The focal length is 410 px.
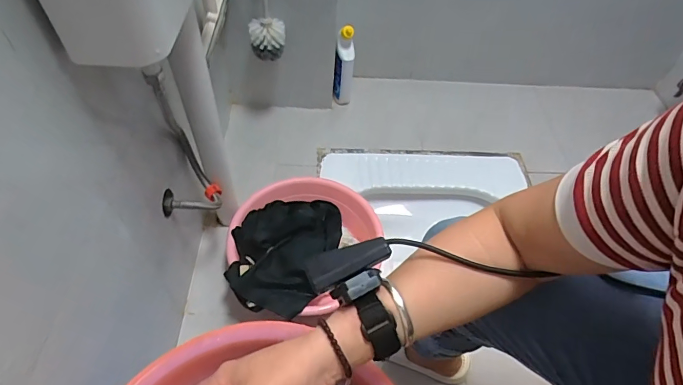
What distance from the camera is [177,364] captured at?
1.471ft

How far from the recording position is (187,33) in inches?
22.80

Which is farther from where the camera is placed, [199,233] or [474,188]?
[474,188]

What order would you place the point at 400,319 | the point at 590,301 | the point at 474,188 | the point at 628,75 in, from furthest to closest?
the point at 628,75 > the point at 474,188 > the point at 590,301 > the point at 400,319

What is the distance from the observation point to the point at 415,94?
1278mm

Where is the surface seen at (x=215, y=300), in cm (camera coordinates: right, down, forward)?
(-24.7, 21.2, 81.1)

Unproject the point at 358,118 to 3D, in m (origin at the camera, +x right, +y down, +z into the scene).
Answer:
(0.050, -0.222, 1.235)

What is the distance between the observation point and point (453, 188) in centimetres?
104.0

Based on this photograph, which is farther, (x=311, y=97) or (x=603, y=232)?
(x=311, y=97)

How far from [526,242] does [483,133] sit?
113.8 cm

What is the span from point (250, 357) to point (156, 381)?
0.194m

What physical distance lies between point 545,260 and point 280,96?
0.916 meters

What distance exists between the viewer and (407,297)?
341mm

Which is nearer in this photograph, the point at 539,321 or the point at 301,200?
the point at 539,321

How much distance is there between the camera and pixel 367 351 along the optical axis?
32.6cm

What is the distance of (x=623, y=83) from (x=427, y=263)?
1.324 m

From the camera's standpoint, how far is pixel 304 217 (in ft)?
2.537

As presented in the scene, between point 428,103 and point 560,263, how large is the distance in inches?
41.21

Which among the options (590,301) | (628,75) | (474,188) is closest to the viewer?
(590,301)

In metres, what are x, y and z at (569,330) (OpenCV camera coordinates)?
(0.219, 0.132, 0.397)

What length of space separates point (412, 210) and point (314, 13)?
21.45 inches

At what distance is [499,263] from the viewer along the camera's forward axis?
1.114 feet

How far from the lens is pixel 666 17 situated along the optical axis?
1.164 meters
